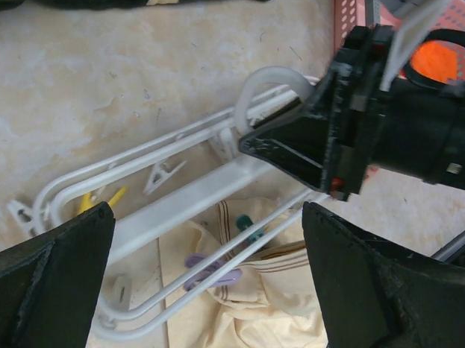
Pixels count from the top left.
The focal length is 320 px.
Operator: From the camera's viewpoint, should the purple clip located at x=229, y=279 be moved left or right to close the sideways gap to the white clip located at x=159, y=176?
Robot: left
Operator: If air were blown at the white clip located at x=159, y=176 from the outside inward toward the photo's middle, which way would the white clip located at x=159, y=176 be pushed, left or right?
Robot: right
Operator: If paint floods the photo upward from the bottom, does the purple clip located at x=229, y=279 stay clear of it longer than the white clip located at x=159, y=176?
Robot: no
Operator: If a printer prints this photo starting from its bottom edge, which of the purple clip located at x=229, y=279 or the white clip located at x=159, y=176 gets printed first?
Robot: the purple clip
